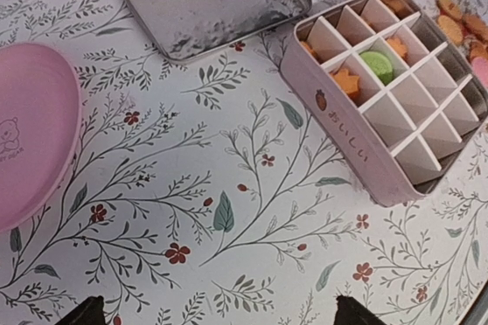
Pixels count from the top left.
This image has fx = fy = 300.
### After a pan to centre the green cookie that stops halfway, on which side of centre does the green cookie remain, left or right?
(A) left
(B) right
B

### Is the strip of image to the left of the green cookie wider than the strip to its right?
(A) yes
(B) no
A

